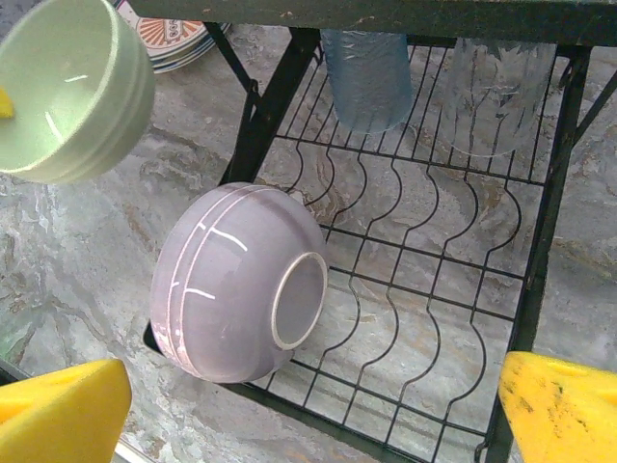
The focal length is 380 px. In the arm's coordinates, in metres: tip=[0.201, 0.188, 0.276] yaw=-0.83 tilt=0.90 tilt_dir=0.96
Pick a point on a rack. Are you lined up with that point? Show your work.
Rack: at (438, 233)
Spot straight below the gripper: (392, 395)
Gap right in the picture: about 0.058 m
Gap up in the picture: about 0.142 m
Picture right, in the arm's axes = (cos(yaw), sin(yaw)) = (cos(-0.83), sin(-0.83)) = (0.675, -0.738)
Picture up, in the arm's axes = (-sin(yaw), cos(yaw)) = (0.738, 0.675)
Move = gap right * picture right + gap up * picture up = 0.058 * (0.675, -0.738) + 0.142 * (0.738, 0.675) = (0.144, 0.053) m
Target = tip + move = (0.201, 0.188) + (0.144, 0.053) = (0.345, 0.241) m
Length of the move = sqrt(0.144^2 + 0.053^2) = 0.153 m
Lined up (within 0.02 m)? 0.153 >= 0.02, so no
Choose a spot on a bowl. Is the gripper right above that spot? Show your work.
Bowl: at (241, 279)
Spot straight below the gripper: (392, 395)
Gap right in the picture: about -0.072 m
Gap up in the picture: about 0.063 m
Picture right, in the arm's axes = (cos(yaw), sin(yaw)) = (cos(-0.83), sin(-0.83)) = (0.675, -0.738)
Picture up, in the arm's axes = (-sin(yaw), cos(yaw)) = (0.738, 0.675)
Move = gap right * picture right + gap up * picture up = -0.072 * (0.675, -0.738) + 0.063 * (0.738, 0.675) = (-0.002, 0.096) m
Target = tip + move = (0.201, 0.188) + (-0.002, 0.096) = (0.199, 0.284) m
Length of the move = sqrt((-0.002)^2 + 0.096^2) = 0.096 m
Lined up (within 0.02 m)? 0.096 >= 0.02, so no
